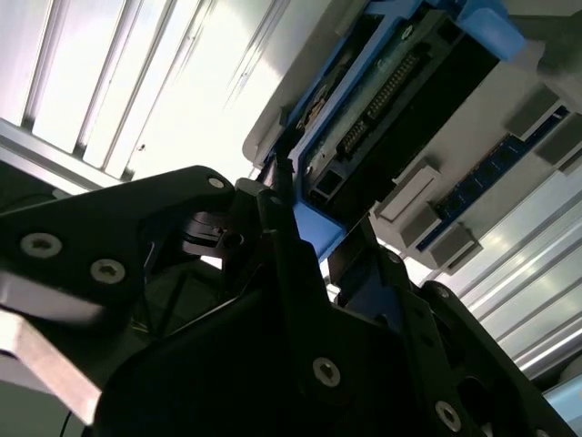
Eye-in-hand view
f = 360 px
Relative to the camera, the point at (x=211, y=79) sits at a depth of 25.4 cm.
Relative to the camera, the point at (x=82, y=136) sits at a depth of 27.8 cm.
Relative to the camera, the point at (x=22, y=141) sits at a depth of 27.9 cm.
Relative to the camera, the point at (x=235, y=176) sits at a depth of 29.2 cm.
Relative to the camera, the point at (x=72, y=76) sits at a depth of 25.5 cm.
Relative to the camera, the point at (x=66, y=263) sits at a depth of 6.2 cm.
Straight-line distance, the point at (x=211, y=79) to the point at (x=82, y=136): 11.4 cm.
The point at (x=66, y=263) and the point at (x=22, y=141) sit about 28.4 cm from each other.
